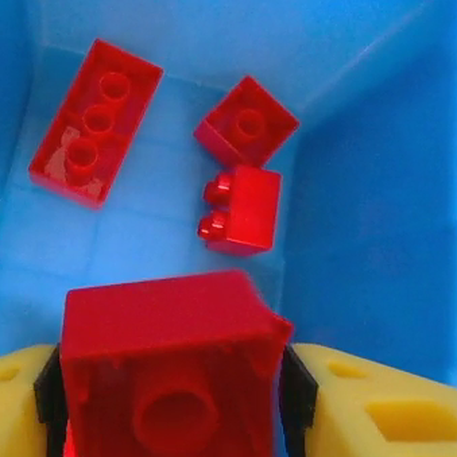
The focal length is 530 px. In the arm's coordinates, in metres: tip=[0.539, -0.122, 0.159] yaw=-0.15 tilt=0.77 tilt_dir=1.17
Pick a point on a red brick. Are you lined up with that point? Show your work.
Red brick: pixel (171, 384)
Going straight down, the gripper lands at: (173, 371)
Offset right in the picture ≈ -0.005 m
Offset up in the picture ≈ -0.002 m
Picture right, in the arm's axes = (cos(yaw), sin(yaw)) = (cos(-0.15), sin(-0.15)) = (0.989, -0.149)
Picture up, in the arm's axes = (-sin(yaw), cos(yaw)) = (0.149, 0.989)
Move = offset right × picture right + offset up × picture up = -0.005 × (0.989, -0.149) + (-0.002) × (0.149, 0.989) = (-0.005, -0.001) m
Target = tip + move = (0.539, -0.122) + (-0.005, -0.001) = (0.534, -0.123) m
Length of the move = √((-0.005)² + (-0.001)²) = 0.005 m
Lined up (within 0.02 m)? 0.005 < 0.02, so yes
